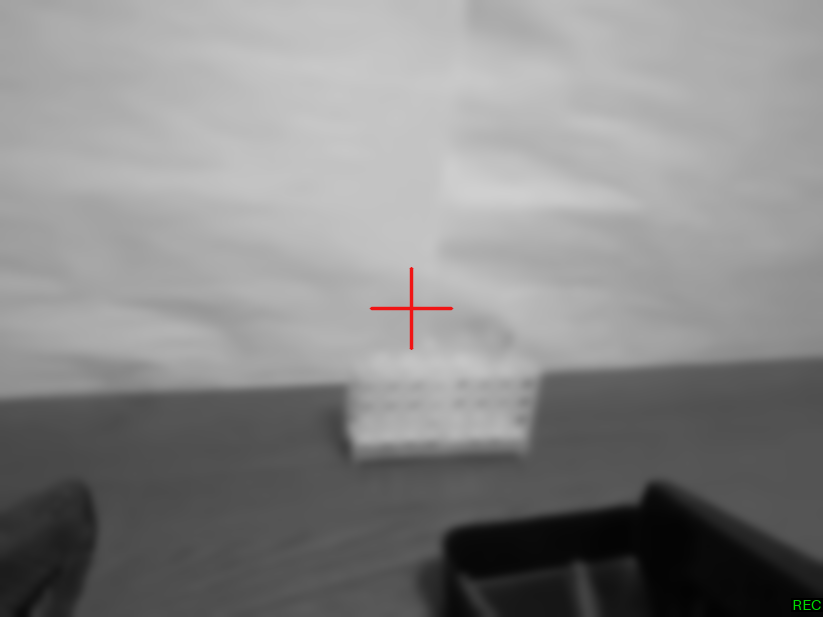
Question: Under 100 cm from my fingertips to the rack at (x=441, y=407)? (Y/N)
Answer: Y.

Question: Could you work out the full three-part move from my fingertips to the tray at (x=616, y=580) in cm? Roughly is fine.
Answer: Right: 17 cm, down: 28 cm, forward: 21 cm.

